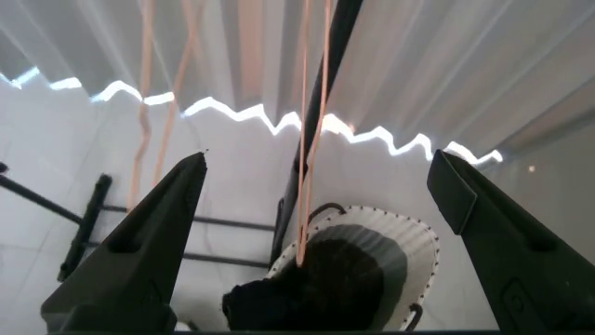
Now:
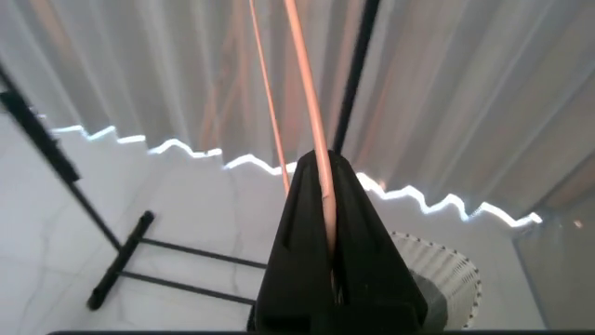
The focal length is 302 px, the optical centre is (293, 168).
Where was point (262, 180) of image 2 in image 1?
[226, 127]
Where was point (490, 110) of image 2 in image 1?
[470, 57]
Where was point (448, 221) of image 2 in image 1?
[413, 161]
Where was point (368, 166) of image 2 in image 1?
[337, 109]
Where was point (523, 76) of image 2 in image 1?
[512, 22]
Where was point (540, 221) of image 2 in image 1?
[501, 159]
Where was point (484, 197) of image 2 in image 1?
[453, 138]
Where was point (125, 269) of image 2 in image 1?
[91, 239]
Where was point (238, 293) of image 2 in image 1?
[213, 253]
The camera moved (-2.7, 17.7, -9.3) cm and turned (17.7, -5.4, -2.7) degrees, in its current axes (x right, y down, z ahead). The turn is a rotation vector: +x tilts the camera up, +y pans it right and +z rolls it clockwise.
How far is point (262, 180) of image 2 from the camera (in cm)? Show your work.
Match in image 1: (226, 127)
Lens distortion: small
Without the rotation = (226, 127) rotated by (-17.7, 5.4, 2.7) degrees = (255, 219)
Disparity in y = 219 - 180 = 39 px
Pixels from centre = 219 - 168 = 51 px
Depth = (focal length × move down - pixels from centre × move ahead) / disparity = (302 × 17.7 - 51 × (-9.3)) / 39 = (5345.4 - (-474.3)) / 39 = 5819.7 / 39 = 149.2 cm
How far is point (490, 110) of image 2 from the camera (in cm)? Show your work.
Match in image 1: (470, 57)
Lens distortion: small
Without the rotation = (470, 57) rotated by (-17.7, 5.4, 2.7) degrees = (501, 160)
Disparity in y = 160 - 110 = 50 px
Pixels from centre = 160 - 168 = -8 px
Depth = (focal length × move down - pixels from centre × move ahead) / disparity = (302 × 17.7 - (-8) × (-9.3)) / 50 = (5345.4 - 74.4) / 50 = 5271 / 50 = 105.4 cm
